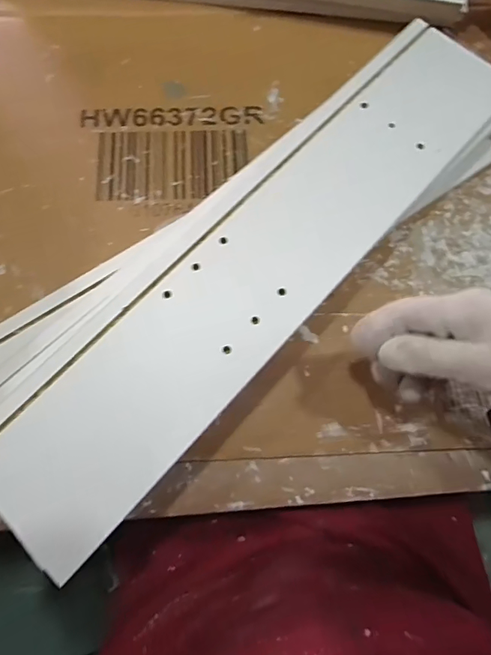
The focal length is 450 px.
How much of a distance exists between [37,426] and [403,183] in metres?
0.351

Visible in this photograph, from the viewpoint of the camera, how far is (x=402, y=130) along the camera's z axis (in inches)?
15.73

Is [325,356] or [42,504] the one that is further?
[325,356]

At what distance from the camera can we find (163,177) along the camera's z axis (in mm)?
445

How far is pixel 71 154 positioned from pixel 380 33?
0.370m

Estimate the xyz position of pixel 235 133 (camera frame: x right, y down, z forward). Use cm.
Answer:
(-1.1, -20.7, 46.0)

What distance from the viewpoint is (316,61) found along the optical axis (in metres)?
0.486

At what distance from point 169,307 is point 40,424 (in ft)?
0.404

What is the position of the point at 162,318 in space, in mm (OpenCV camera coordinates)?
(-64, -8, 346)

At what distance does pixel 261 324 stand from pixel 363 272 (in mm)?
137

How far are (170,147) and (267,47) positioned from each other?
0.172m

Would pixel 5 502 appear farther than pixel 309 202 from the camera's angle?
No

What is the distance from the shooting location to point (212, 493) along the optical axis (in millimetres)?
382

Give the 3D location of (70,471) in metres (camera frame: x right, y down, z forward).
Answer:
(-0.121, 0.098, 0.318)

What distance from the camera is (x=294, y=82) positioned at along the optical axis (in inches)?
18.96

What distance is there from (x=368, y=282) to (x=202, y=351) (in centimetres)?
18.2

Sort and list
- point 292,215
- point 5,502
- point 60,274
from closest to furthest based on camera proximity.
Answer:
point 5,502 < point 292,215 < point 60,274

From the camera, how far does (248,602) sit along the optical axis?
382 mm

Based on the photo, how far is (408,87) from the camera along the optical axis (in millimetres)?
410

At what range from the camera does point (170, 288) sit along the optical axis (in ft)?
1.159

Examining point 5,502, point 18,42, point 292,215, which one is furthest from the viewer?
point 18,42

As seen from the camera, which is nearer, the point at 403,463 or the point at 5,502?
the point at 5,502

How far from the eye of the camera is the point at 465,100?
411 mm
